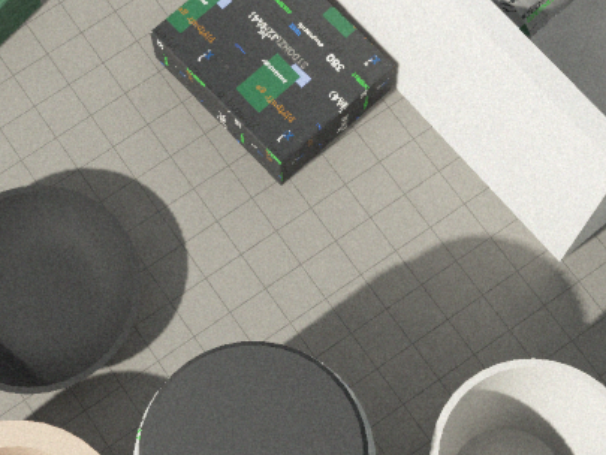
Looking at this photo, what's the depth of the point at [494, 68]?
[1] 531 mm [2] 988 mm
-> 1
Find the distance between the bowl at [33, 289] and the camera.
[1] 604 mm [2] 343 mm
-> 1
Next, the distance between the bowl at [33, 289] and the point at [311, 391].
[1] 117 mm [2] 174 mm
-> 2
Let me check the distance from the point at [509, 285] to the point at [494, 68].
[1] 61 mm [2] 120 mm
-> 2
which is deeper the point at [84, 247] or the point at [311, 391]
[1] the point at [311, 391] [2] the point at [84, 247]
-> 2
